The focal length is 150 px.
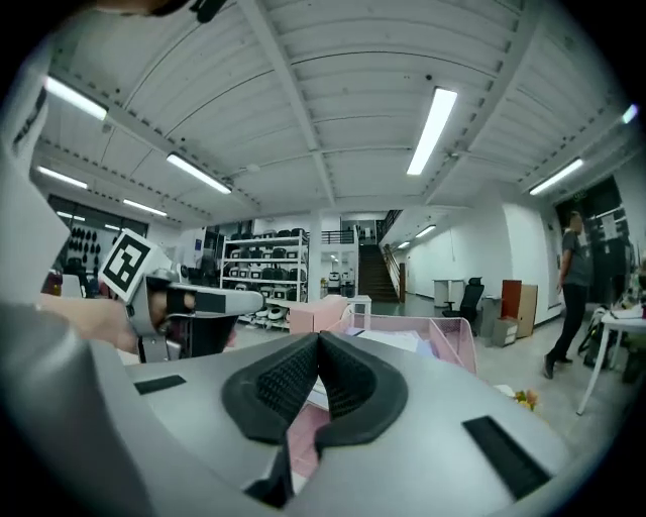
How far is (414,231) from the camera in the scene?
4.53 m

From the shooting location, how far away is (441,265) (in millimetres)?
3727

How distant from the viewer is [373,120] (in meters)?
1.37

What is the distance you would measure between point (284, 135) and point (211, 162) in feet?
4.49

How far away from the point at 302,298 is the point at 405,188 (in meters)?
3.06

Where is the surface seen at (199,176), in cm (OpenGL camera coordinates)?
(-183.4, 120.6, -178.2)

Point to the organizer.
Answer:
[449,338]

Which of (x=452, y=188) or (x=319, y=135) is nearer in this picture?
(x=319, y=135)

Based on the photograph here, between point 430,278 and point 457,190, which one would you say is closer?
point 457,190

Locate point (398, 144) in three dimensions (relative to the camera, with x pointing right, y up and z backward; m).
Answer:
(1.033, 1.494, -1.654)

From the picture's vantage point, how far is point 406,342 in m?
0.29

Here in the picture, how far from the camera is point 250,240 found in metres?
3.31

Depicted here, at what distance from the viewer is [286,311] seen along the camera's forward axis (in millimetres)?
2946

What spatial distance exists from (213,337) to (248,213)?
4.29 meters

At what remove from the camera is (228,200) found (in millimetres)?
3336

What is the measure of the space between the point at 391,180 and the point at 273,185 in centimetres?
227.8

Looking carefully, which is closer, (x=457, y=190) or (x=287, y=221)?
(x=457, y=190)

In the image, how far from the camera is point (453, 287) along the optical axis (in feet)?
9.75
